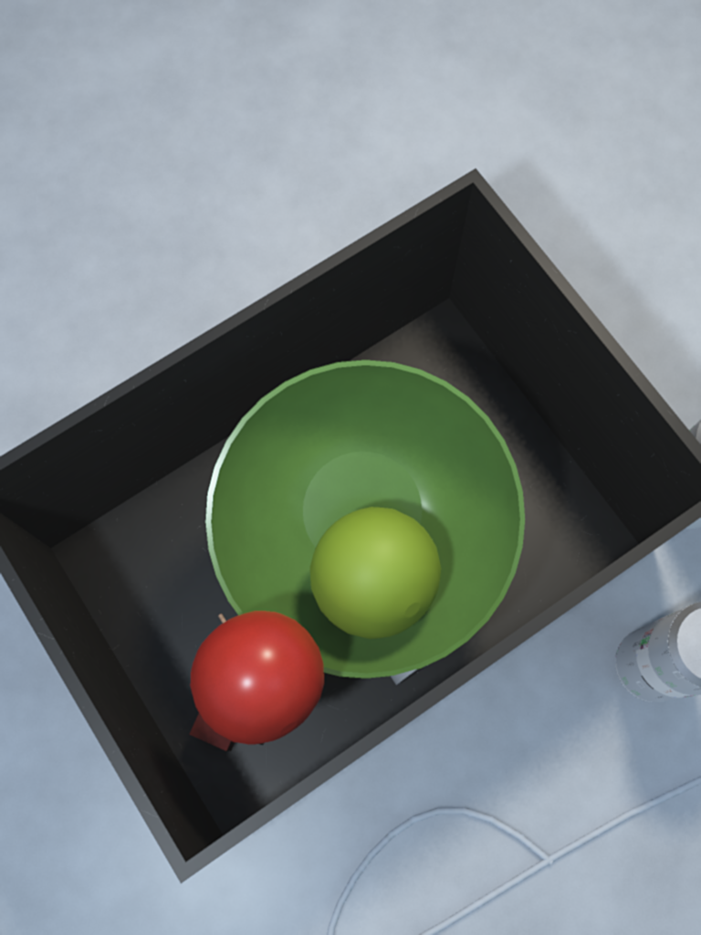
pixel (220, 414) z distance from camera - 71.7 centimeters
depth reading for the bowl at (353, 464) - 65.8 centimeters
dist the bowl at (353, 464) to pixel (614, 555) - 22.0 centimeters
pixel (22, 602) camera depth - 56.2 centimeters
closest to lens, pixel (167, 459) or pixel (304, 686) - pixel (304, 686)
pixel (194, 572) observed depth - 73.5 centimeters
